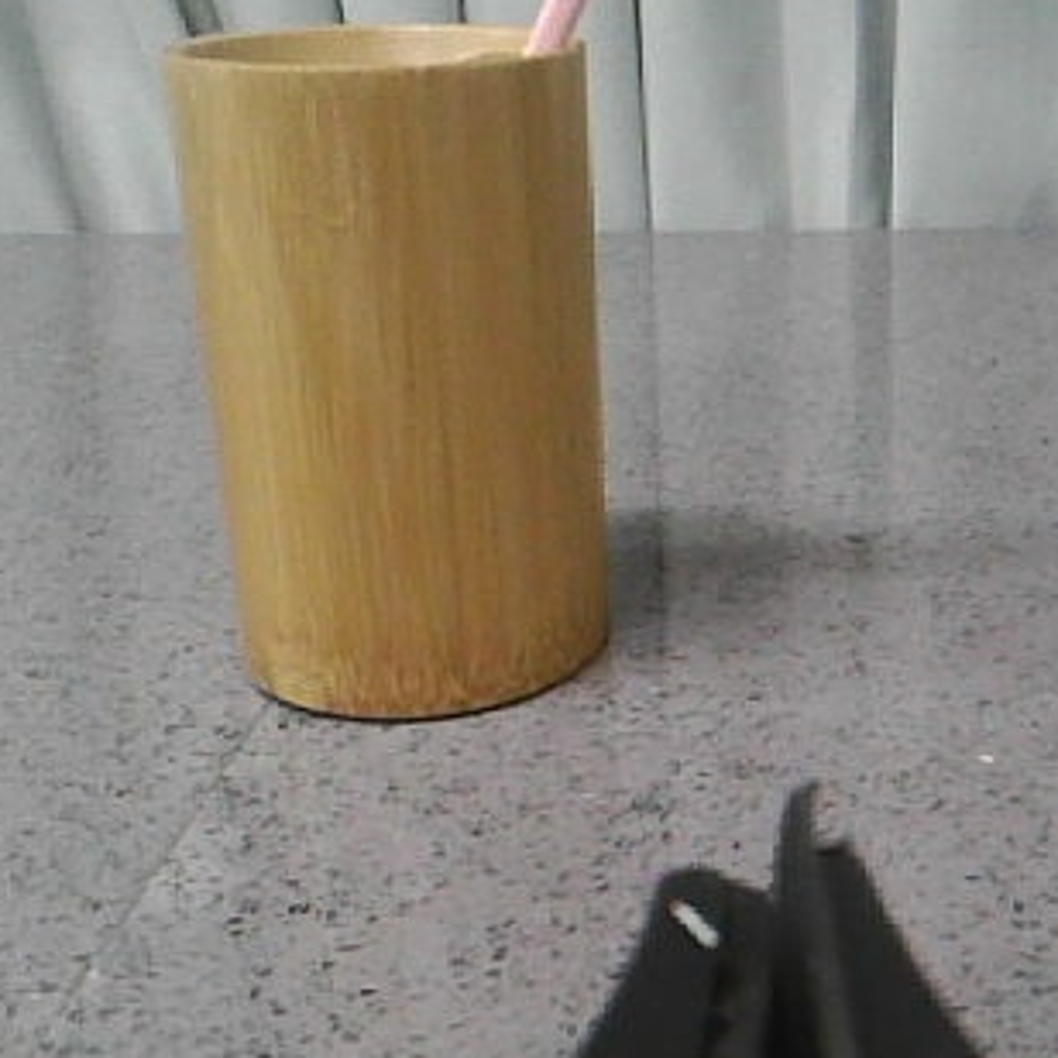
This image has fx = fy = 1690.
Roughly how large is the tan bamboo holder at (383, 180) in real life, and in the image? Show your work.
Actual size ≈ 14.8 cm
Edge pixels: (372, 29), (410, 715)
Apparent size = sqrt((410 - 372)^2 + (715 - 29)^2) = 687 px
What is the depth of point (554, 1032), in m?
0.255
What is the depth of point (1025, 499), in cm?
45.1
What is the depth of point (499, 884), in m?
0.291
